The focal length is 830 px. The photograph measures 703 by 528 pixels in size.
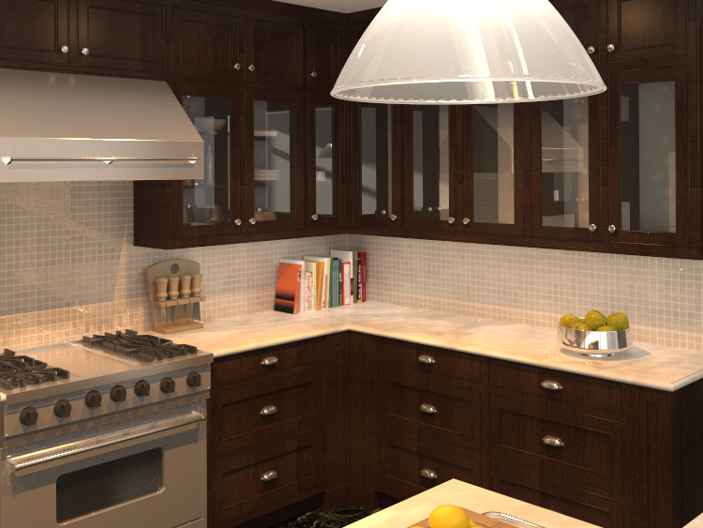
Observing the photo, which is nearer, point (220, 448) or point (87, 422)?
point (87, 422)

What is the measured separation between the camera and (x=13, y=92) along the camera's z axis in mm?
3179

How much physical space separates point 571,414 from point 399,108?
1.80m

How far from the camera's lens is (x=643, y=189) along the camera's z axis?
11.4 ft

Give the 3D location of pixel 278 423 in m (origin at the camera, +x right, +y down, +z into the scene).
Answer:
(-0.35, 0.75, 4.07)

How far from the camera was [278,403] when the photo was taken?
406 centimetres

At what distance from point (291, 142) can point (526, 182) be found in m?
1.27

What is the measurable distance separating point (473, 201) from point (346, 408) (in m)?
1.25

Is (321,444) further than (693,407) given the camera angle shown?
Yes

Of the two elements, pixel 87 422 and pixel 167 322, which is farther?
pixel 167 322

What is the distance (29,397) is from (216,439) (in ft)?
3.19

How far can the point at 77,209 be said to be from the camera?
3854 millimetres

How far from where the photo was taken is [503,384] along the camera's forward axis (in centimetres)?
371

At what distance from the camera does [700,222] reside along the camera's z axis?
334 cm

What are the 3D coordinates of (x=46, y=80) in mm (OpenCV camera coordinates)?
(-1260, -755, 3336)

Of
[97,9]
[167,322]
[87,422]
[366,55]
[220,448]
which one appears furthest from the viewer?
[167,322]

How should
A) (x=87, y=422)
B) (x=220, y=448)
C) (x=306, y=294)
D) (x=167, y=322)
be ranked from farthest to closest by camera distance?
(x=306, y=294) → (x=167, y=322) → (x=220, y=448) → (x=87, y=422)

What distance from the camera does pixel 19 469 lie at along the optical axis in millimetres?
3087

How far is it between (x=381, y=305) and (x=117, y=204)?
1.68 meters

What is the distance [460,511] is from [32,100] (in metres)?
2.34

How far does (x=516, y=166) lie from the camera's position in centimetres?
390

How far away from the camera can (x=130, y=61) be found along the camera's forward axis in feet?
12.0

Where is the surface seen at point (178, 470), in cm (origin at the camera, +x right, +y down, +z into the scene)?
(-74, 87, 365)
